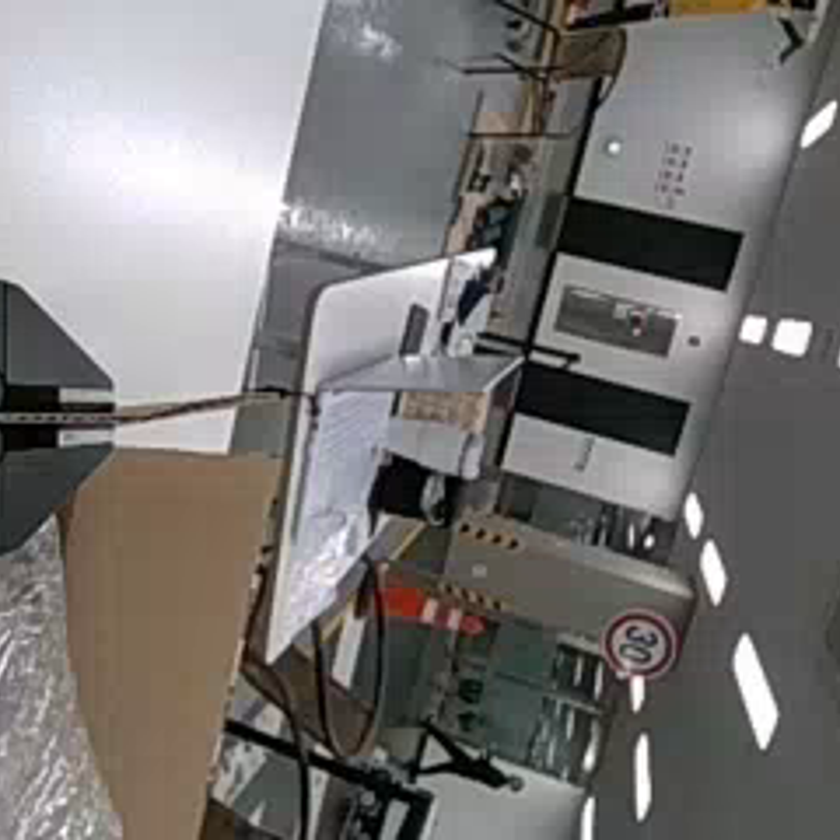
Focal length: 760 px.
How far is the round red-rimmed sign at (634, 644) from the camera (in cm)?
466.3
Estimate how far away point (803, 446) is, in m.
5.798
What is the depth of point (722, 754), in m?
5.486
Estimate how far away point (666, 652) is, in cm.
479.4
